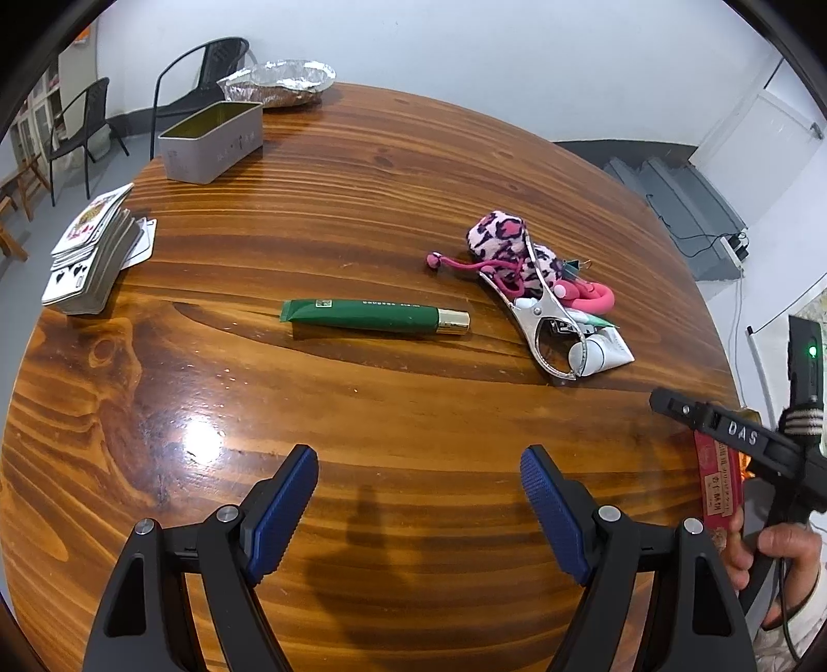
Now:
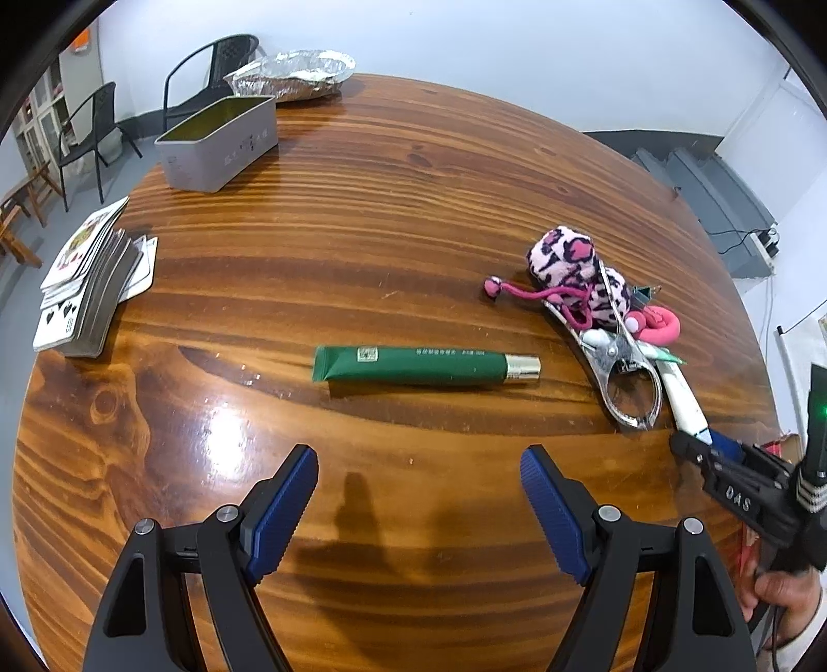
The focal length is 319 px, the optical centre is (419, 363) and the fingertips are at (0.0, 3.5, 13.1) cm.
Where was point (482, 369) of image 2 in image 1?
[417, 318]
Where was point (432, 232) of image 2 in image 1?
[388, 219]
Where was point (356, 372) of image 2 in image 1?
[314, 316]
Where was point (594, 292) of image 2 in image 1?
[524, 265]
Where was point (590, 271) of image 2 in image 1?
[519, 246]
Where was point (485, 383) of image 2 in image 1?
[420, 331]
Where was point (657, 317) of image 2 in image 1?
[588, 287]
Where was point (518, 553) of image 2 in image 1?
[450, 480]
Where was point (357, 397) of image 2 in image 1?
[315, 339]
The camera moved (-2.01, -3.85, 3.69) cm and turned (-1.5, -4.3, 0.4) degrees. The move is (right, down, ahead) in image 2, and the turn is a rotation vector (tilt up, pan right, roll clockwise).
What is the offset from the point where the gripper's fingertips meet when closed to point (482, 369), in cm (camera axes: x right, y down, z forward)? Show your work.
Same point in image 1: (417, 318)
Lens distortion: small
Without the rotation = (417, 318) rotated by (1.5, 4.3, -0.4) degrees = (441, 309)
Shift in y = 309 - 369 = -60 px
Pixels from centre = 309 - 363 = -54 px
Depth = (focal length × move down - pixels from centre × move ahead) / shift = (319 × (-3.85) - (-54) × 3.69) / (-60) = (-1228.15 - (-199.26)) / (-60) = -1028.89 / (-60) = 17.1 cm
Right of the camera = (x - centre x) × depth / focal length = (482 - 419) × 17.1 / 319 = 3.4 cm
Down from the camera = (y - centre y) × depth / focal length = (369 - 363) × 17.1 / 319 = 0.3 cm
Offset = (right, down, depth) - fingertips = (3.4, 0.3, 17.1) - (0.0, 3.5, 13.1) = (3.4, -3.2, 4.0) cm
Between the fingers? no
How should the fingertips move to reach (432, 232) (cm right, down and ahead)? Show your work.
Same point in image 1: (388, 219)
Lens distortion: too large to triangulate
Depth ≈ 23.1 cm
Right of the camera ≈ 1.1 cm
Down from the camera ≈ -10.1 cm
Offset = (right, down, depth) - fingertips = (1.1, -10.1, 23.1) - (0.0, 3.5, 13.1) = (1.1, -13.6, 10.0) cm
Between the fingers? no
